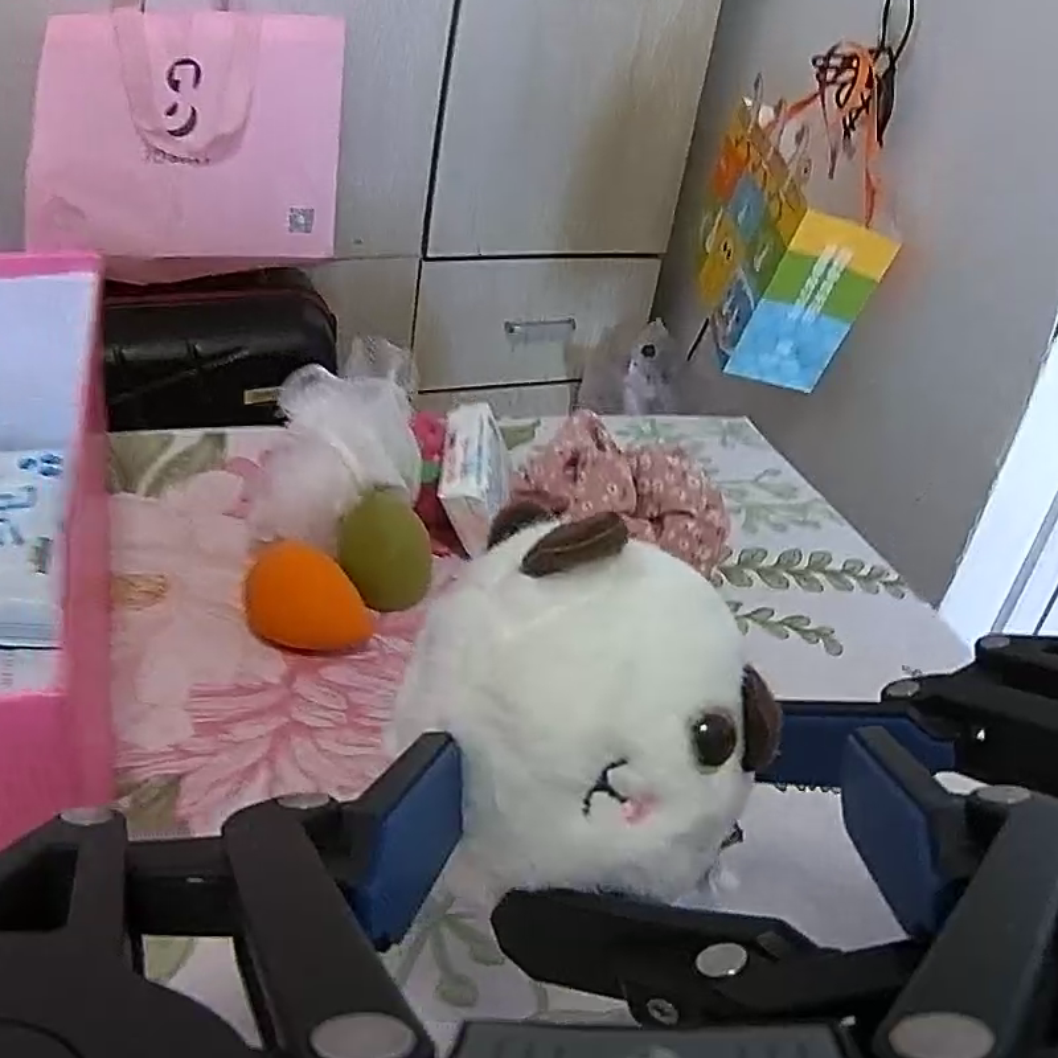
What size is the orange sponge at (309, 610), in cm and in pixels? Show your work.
Physical span ≈ 4.3 cm
Edge pixels: (309, 545), (309, 655)
Span in the image = 655 - 545 = 110 px
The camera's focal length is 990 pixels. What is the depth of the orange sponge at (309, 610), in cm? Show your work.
Depth = focal length × physical span / span in the image = 990 × 4.3 / 110 = 38.7 cm
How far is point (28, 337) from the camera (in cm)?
39.2
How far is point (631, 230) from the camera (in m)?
1.290
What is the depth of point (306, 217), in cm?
90.1
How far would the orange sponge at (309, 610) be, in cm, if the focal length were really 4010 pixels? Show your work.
Depth = focal length × physical span / span in the image = 4010 × 4.3 / 110 = 156.8 cm
